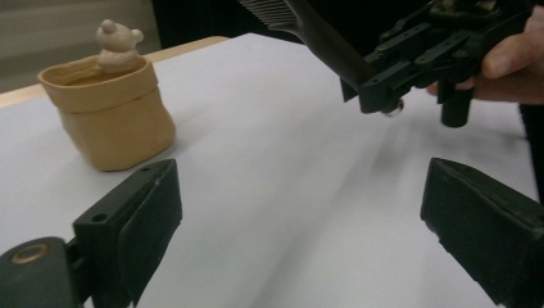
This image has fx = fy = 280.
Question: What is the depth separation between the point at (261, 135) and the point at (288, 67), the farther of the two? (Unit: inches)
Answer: roughly 6.3 in

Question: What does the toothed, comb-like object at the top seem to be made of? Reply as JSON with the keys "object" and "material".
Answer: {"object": "comb-like object", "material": "plastic"}

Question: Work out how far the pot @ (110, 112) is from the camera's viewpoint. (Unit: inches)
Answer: roughly 8.0 in

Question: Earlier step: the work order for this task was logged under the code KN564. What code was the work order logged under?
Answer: The work order was logged under the code KN564.

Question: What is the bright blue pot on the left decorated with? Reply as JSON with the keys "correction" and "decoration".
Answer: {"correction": "The pot is tan, not bright blue", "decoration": "a small animal-like figure at the rim"}

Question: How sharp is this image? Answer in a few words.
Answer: Somewhat soft and grainy

